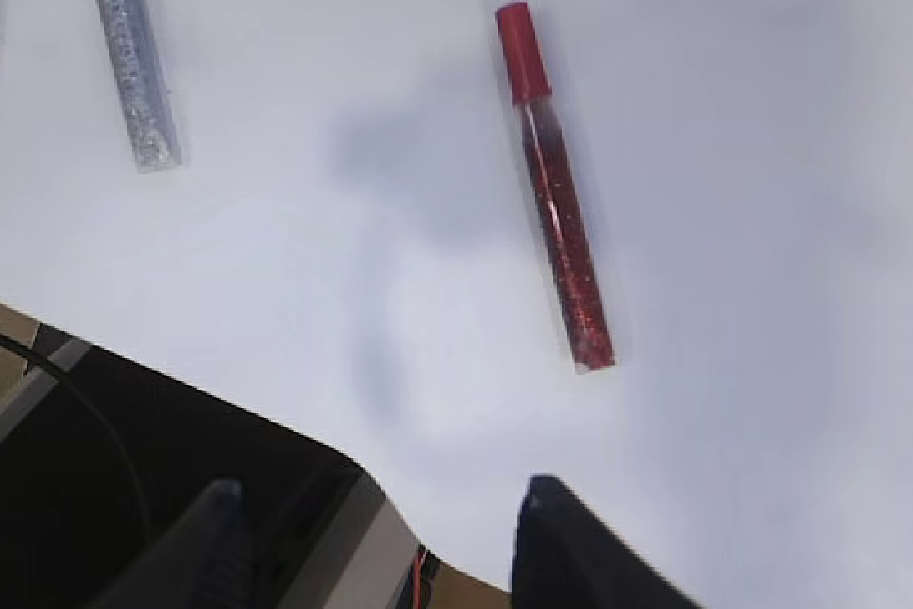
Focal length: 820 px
Prompt: How much jaw opening does the red glue require? Tell me briefly.
Response: Something like 15 millimeters.

Prompt: How long is the red glue, measured along its longest visible side? Tell me briefly.
Response: Around 129 millimeters, longest side.

Prompt: From this vantage point, how far off is the red glue? Tell me briefly.
Response: 286 millimeters or so.

